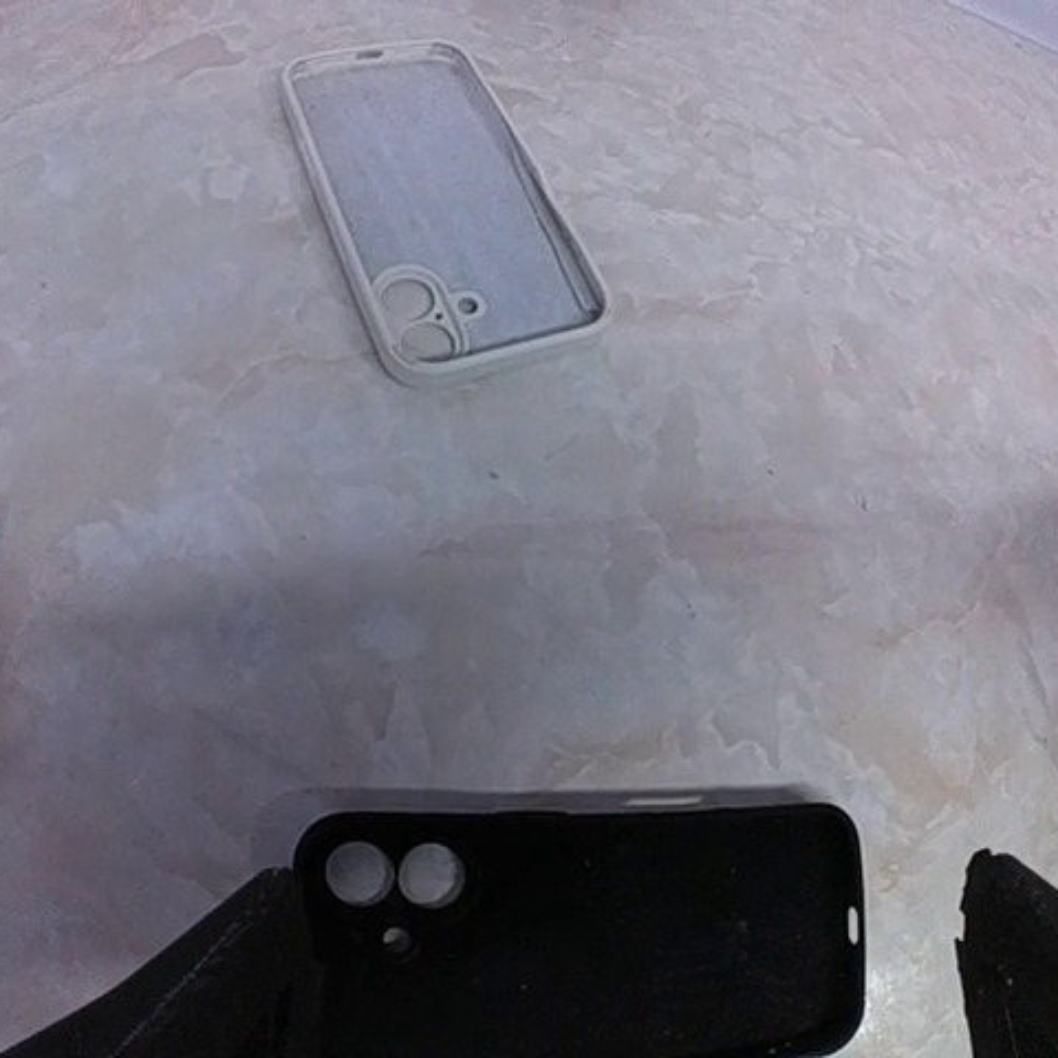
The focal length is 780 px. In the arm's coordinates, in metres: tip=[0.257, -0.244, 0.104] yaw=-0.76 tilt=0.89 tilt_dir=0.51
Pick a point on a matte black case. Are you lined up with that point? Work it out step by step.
Matte black case: at (580, 904)
Spot straight below the gripper: (501, 874)
Offset right in the picture ~ 0.020 m
Offset up in the picture ~ -0.008 m
Picture right, in the arm's axes = (cos(yaw), sin(yaw)) = (cos(-0.76), sin(-0.76)) = (0.725, -0.689)
Picture up, in the arm's axes = (-sin(yaw), cos(yaw)) = (0.689, 0.725)
Move = offset right * picture right + offset up * picture up = 0.020 * (0.725, -0.689) + (-0.008) * (0.689, 0.725) = (0.009, -0.020) m
Goal = tip + move = (0.257, -0.244) + (0.009, -0.020) = (0.266, -0.264) m
Length of the move = sqrt(0.009**2 + (-0.020)**2) = 0.022 m
Lined up (within 0.02 m)? 0.022 >= 0.02, so no
